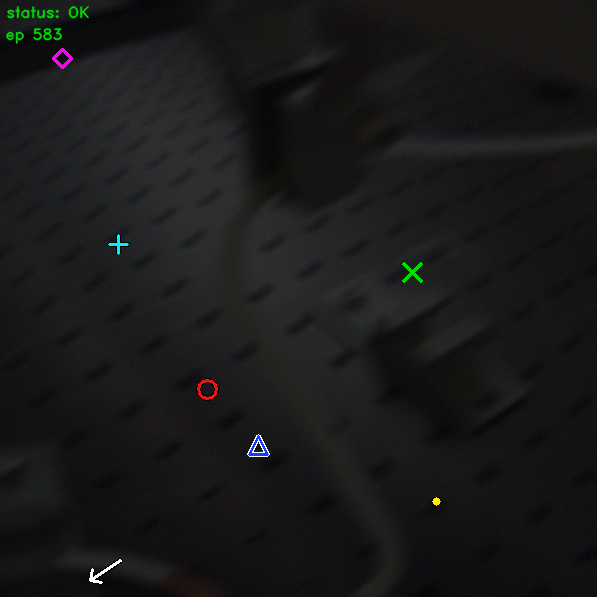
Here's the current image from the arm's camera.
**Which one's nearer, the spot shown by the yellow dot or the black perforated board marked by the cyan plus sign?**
the spot shown by the yellow dot

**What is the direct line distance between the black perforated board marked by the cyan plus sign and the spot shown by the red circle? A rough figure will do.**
about 0.10 meters

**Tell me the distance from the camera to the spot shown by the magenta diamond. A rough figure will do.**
about 0.46 meters

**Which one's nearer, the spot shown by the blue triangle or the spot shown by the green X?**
the spot shown by the blue triangle

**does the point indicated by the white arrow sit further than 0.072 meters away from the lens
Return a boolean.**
true

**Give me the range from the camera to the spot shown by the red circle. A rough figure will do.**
about 0.22 meters

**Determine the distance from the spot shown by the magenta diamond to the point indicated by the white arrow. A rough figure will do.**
about 0.49 meters

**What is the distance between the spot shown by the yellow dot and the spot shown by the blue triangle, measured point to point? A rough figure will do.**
about 0.06 meters

